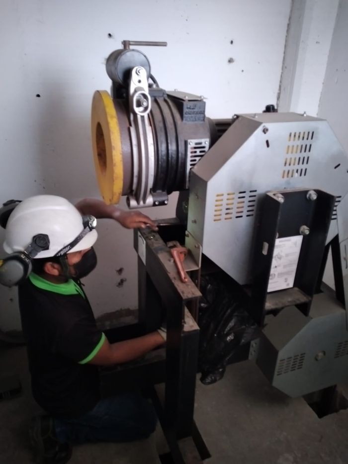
[request] Tell me the distance between the camera and the black plastic bag. Measure in m. Roughly is fine. Number only.
[reply] 1.8
[request] Judging from the image, how far is the white hard hat at [47, 224] from the point at [182, 294]? Measure in m. Roughly is fine. Number only.
[reply] 0.5
[request] From this vantage point, how far off is the black face mask at [79, 265]? Measure in m. Roughly is fine. Number only.
[reply] 1.6
[request] please estimate depth for the white hard hat at [47, 224]
Measure in m. Roughly is fine. Number only.
[reply] 1.5
[request] Is the camera closer to the point at [107, 253] than to the black polo shirt?
[reply] No
